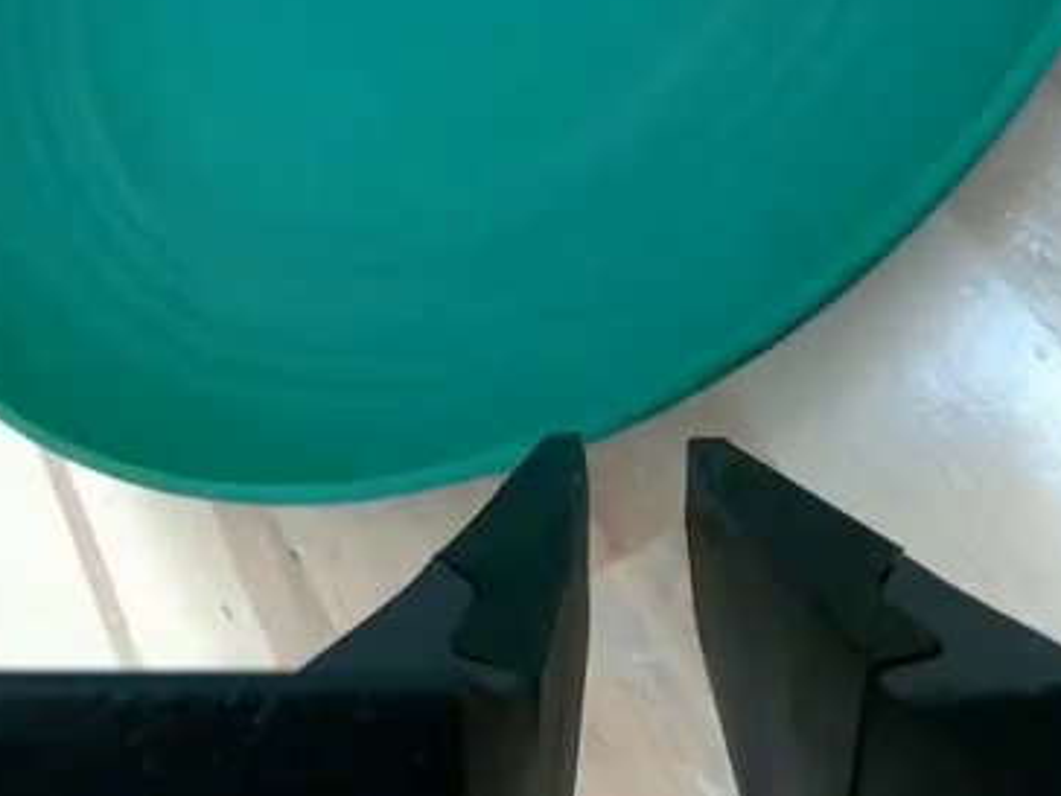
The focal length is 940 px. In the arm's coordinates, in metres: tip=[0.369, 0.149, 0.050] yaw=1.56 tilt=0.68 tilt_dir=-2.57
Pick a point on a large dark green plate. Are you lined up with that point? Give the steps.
Large dark green plate: at (394, 109)
Spot straight below the gripper: (739, 488)
Error right in the picture: about -0.062 m
Error up in the picture: about 0.071 m
Picture right, in the arm's axes = (cos(yaw), sin(yaw)) = (cos(1.56), sin(1.56)) = (0.011, 1.000)
Picture up, in the arm's axes = (-sin(yaw), cos(yaw)) = (-1.000, 0.011)
Move = error right * picture right + error up * picture up = -0.062 * (0.011, 1.000) + 0.071 * (-1.000, 0.011) = (-0.072, -0.061) m
Goal = tip + move = (0.369, 0.149) + (-0.072, -0.061) = (0.297, 0.088) m
Distance to move = sqrt((-0.072)^2 + (-0.061)^2) = 0.094 m
Lined up (within 0.02 m)? 0.094 >= 0.02, so no
